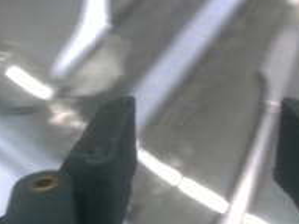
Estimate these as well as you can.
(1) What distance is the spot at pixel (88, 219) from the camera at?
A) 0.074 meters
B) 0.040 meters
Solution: A)
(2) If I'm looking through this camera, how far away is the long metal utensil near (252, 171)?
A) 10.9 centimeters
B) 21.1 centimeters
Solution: B)
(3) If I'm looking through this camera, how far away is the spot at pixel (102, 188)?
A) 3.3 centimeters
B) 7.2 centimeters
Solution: B)
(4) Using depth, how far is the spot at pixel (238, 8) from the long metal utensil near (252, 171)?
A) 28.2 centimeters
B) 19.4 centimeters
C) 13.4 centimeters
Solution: C)
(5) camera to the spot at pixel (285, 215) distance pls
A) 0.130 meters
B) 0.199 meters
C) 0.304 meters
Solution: B)
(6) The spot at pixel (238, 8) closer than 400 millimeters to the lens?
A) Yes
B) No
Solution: A)
